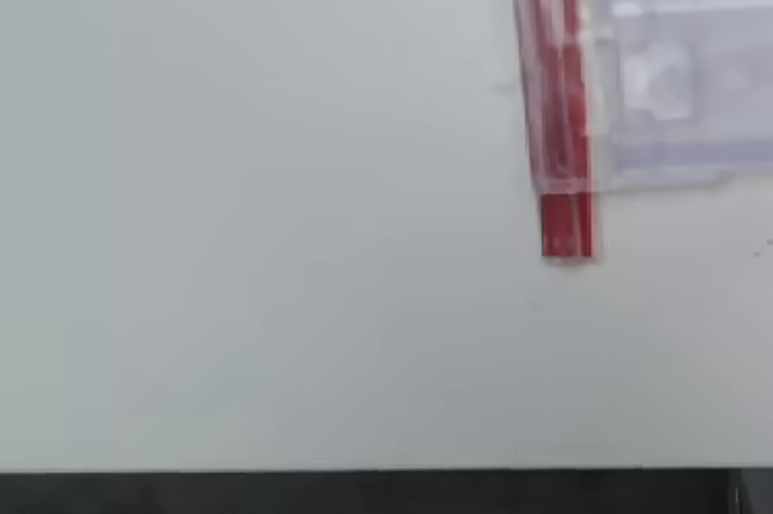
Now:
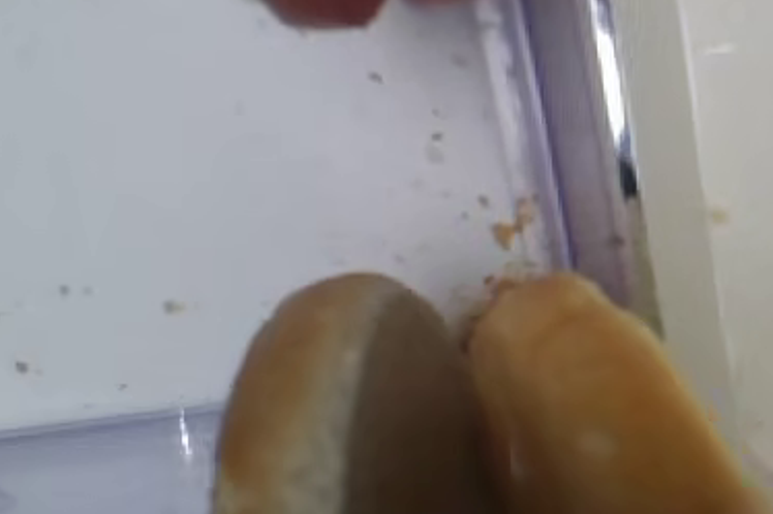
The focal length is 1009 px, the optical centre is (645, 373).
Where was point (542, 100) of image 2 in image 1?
out of view
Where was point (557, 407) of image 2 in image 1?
out of view
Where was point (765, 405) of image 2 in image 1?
out of view
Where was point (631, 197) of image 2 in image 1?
out of view
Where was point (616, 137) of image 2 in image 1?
out of view
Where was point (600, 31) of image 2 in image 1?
out of view
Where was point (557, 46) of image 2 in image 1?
out of view
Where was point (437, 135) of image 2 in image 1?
out of view
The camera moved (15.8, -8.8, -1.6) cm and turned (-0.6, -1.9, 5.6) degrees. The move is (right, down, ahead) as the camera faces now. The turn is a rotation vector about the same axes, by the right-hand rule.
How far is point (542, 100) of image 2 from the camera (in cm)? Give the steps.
In image 1: out of view, so can't triangulate
Depth by eye ≈ 16.6 cm
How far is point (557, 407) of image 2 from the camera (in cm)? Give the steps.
In image 1: out of view, so can't triangulate
Depth by eye ≈ 10.5 cm
